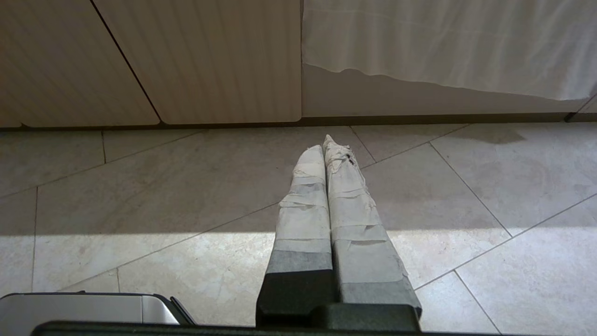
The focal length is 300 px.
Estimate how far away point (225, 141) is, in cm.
94.7
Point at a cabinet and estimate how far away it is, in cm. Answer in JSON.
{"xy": [209, 60], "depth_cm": 72.8}
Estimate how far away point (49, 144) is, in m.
0.954
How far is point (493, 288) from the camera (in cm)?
68.7
